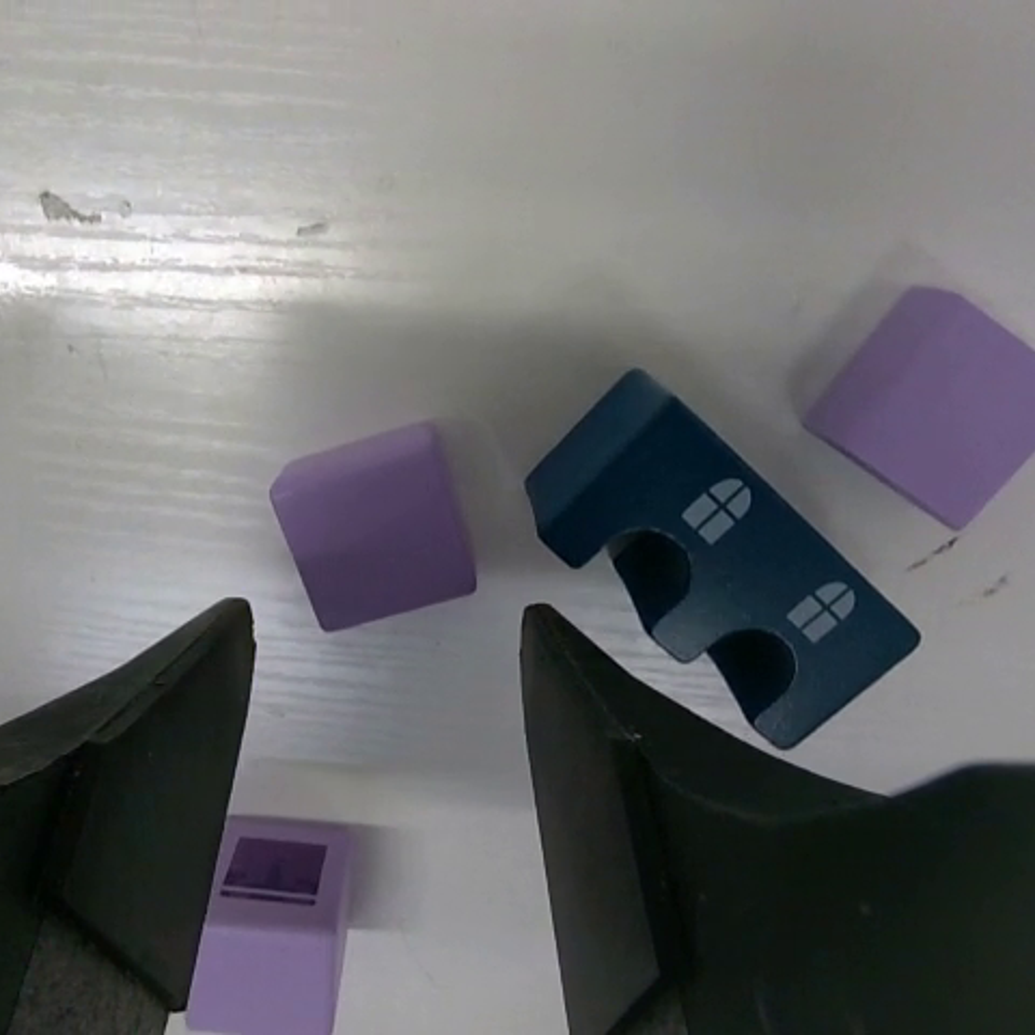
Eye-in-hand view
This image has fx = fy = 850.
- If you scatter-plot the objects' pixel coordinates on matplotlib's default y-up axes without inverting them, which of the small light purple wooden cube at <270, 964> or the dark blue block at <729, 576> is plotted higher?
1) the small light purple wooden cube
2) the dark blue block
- 1)
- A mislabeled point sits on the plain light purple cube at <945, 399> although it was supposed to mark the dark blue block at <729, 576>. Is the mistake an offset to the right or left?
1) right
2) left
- 1)
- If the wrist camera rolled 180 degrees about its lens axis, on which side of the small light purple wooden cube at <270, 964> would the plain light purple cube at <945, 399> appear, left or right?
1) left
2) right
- 1)
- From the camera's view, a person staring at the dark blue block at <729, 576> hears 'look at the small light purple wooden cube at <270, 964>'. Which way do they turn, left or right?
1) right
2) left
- 2)
